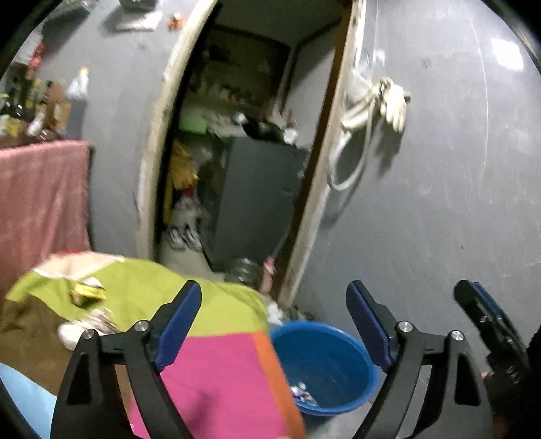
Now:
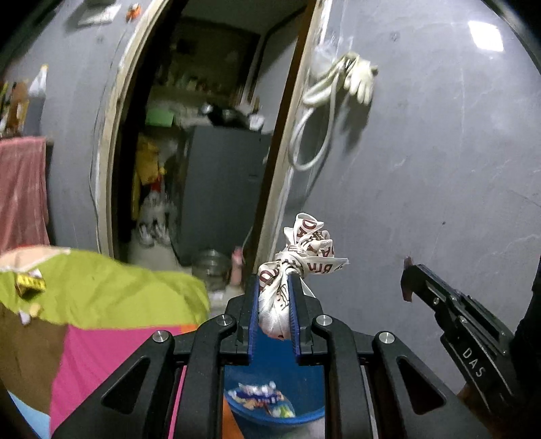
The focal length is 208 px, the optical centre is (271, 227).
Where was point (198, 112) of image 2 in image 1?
[231, 121]
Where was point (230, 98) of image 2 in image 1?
[262, 109]
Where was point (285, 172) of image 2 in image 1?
[321, 189]
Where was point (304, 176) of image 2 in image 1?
[339, 195]
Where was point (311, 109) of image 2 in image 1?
[349, 132]
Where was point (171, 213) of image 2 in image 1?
[203, 219]
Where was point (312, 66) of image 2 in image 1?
[349, 88]
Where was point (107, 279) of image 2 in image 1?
[171, 289]
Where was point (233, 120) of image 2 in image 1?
[268, 133]
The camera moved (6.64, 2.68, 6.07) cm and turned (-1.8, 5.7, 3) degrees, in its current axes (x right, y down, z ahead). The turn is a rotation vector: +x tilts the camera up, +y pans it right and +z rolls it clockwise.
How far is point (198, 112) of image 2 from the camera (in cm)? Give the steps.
Same point in image 1: (231, 121)
Lens distortion: too large to triangulate
Depth ≈ 163.5 cm
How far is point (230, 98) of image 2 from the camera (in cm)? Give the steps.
Same point in image 1: (262, 109)
Lens distortion: too large to triangulate
Depth ≈ 169.4 cm
